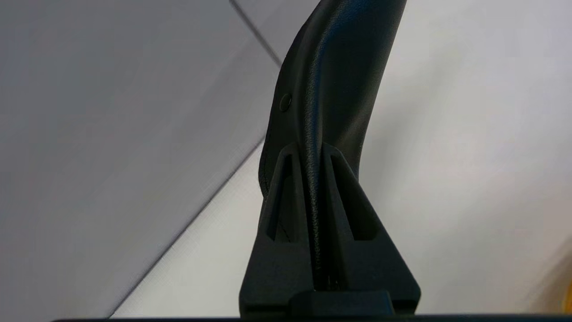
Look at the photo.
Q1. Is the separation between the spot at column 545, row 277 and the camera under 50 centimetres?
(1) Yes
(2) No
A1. (1)

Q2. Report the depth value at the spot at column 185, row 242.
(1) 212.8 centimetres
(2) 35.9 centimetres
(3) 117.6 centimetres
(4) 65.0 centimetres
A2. (2)

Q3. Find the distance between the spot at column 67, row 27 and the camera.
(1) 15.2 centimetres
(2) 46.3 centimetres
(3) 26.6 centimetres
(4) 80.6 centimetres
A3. (1)

